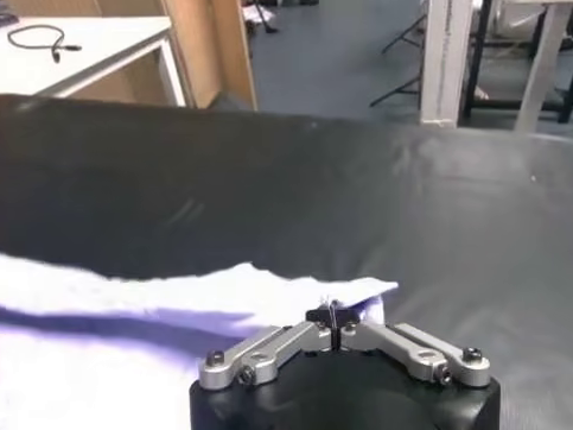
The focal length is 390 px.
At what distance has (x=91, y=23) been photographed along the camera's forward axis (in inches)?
50.02

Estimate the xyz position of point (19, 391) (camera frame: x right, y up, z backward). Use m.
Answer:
(-0.190, -0.126, -0.286)

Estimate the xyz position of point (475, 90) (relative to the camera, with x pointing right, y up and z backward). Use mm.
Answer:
(1035, 679, -2082)

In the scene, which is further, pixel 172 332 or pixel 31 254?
pixel 31 254

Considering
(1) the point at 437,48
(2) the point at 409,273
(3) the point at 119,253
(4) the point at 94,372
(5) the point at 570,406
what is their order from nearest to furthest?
(5) the point at 570,406 → (4) the point at 94,372 → (2) the point at 409,273 → (3) the point at 119,253 → (1) the point at 437,48

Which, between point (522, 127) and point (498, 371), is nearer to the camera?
point (498, 371)

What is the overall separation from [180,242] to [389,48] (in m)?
3.431

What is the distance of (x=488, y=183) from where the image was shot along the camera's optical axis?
1.383 feet

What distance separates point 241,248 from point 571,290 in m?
0.292

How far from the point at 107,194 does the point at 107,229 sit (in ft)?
0.237

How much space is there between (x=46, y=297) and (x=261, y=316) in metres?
0.200

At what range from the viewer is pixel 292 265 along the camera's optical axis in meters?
0.363

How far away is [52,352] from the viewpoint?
30.8 centimetres

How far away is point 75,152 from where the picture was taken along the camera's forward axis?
0.583 metres

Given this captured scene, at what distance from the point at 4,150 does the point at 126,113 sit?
183 millimetres

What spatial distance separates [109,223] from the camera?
44.3 centimetres

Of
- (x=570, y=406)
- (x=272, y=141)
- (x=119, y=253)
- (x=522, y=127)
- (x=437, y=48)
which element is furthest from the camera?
(x=522, y=127)

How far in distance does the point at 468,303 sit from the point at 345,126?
32.4 centimetres

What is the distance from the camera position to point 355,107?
2.507 metres

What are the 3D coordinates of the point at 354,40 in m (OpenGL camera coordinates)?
(0.619, 1.581, -3.546)

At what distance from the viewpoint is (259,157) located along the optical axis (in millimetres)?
516

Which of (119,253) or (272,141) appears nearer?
(119,253)

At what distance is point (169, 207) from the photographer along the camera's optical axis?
1.490 feet
